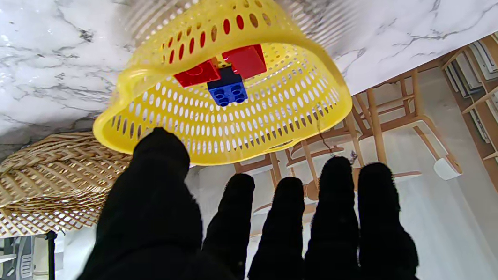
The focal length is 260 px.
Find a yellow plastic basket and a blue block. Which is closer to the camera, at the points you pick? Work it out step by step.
Yellow plastic basket: pixel (275, 117), depth ≈ 26.6 cm
Blue block: pixel (226, 90), depth ≈ 23.0 cm
Depths: 23.0 < 26.6
Answer: blue block
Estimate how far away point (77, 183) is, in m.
0.250
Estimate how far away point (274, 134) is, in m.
0.267
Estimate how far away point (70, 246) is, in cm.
113.5
